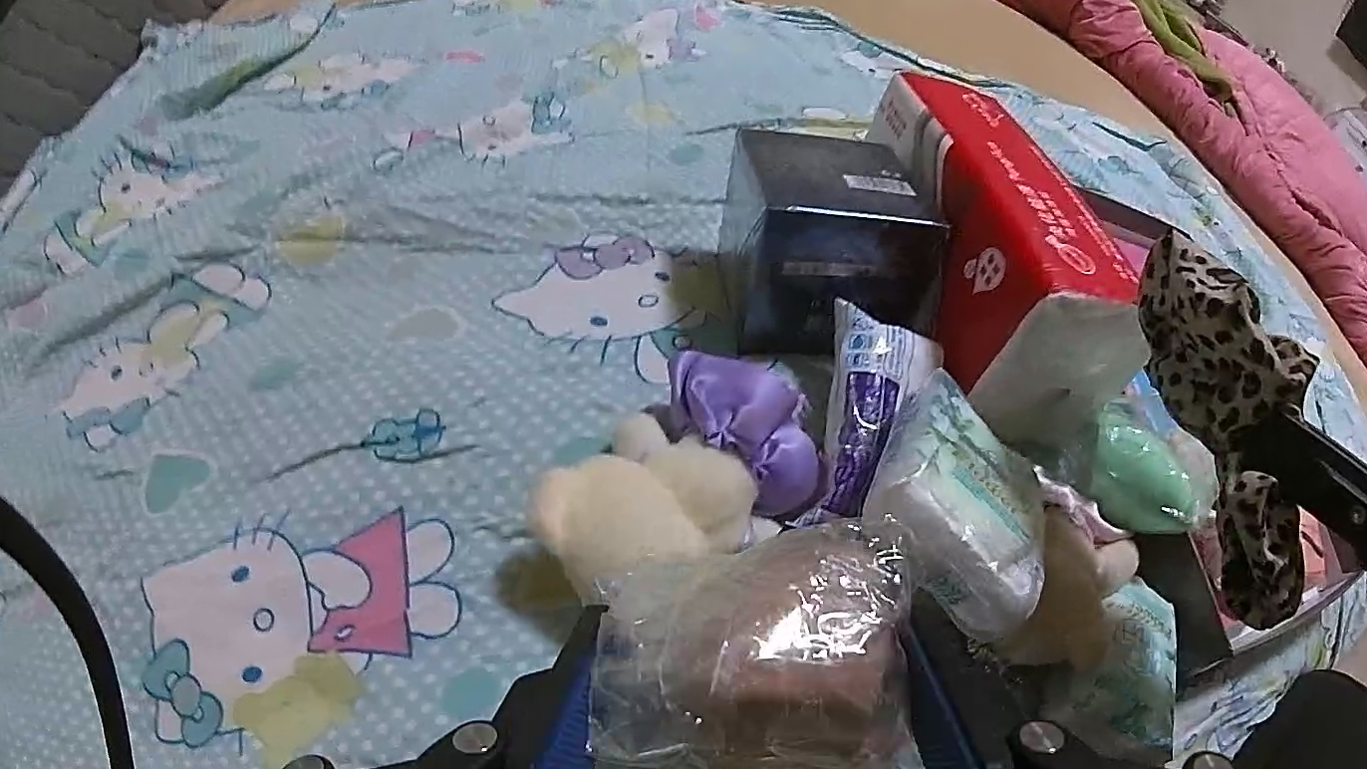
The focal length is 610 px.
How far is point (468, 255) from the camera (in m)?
0.235
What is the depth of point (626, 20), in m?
0.397
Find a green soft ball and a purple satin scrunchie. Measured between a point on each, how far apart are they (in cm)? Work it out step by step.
Green soft ball: pixel (1147, 467), depth ≈ 19.5 cm
Purple satin scrunchie: pixel (743, 422), depth ≈ 18.2 cm
Offset across the image ≈ 14.9 cm
Depth offset = 19.5 - 18.2 = 1.3 cm
Straight-line distance = √(offset across the image² + depth offset²) = √(14.9² + 1.3²) = 15.0 cm
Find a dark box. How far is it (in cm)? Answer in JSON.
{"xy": [833, 243], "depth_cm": 21.6}
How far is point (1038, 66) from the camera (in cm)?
63.1
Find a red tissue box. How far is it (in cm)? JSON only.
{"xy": [1017, 243], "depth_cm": 19.2}
